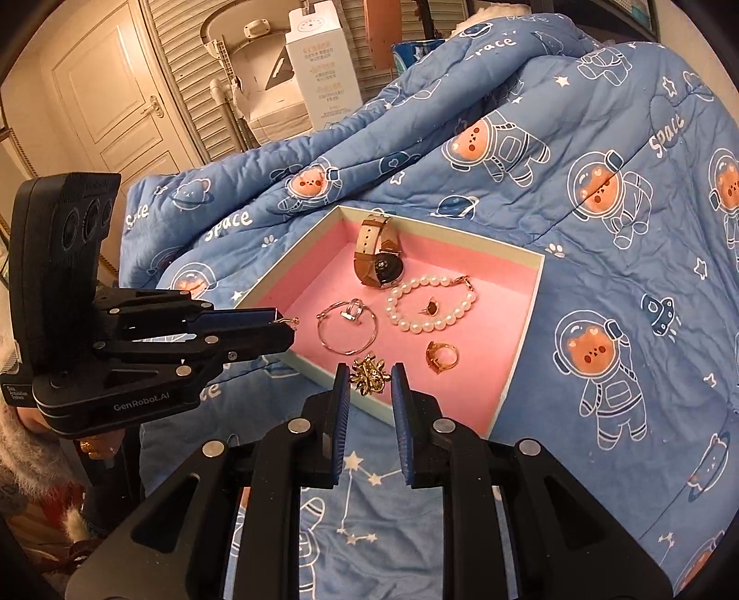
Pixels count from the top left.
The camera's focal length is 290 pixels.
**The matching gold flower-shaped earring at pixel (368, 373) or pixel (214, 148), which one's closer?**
the matching gold flower-shaped earring at pixel (368, 373)

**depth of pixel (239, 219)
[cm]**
about 32.0cm

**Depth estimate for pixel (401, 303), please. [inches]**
about 9.6in

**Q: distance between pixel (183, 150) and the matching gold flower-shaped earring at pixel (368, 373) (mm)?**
about 2193mm

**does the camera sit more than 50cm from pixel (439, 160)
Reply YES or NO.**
NO

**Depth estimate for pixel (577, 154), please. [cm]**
about 19.6cm

